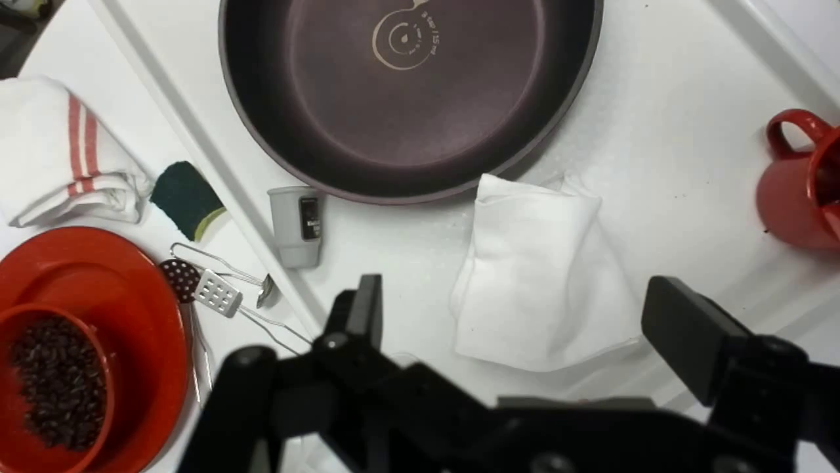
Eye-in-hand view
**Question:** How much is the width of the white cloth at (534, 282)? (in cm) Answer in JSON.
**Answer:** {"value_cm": 12.9}

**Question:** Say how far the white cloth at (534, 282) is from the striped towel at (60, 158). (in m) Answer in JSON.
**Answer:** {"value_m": 0.472}

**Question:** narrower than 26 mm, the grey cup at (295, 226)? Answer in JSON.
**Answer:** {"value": false}

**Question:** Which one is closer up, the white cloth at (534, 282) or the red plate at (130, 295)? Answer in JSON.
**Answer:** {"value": "white cloth"}

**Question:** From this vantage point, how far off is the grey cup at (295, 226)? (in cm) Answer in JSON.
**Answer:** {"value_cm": 42.5}

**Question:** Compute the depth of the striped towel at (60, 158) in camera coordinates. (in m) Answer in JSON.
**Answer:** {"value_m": 0.479}

